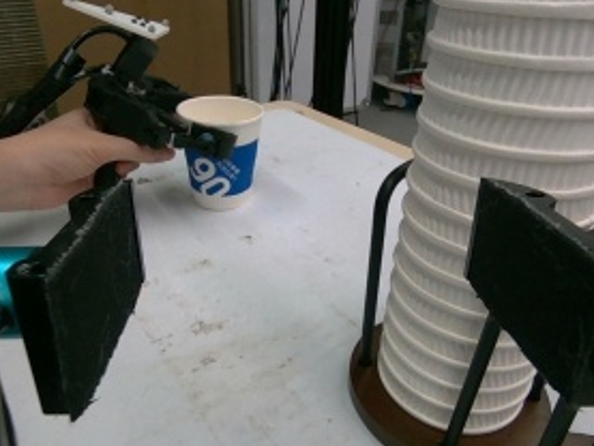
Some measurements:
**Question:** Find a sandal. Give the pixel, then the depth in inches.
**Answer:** no sandal in view

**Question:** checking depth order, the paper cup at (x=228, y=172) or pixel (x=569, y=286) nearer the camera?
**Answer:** pixel (x=569, y=286)

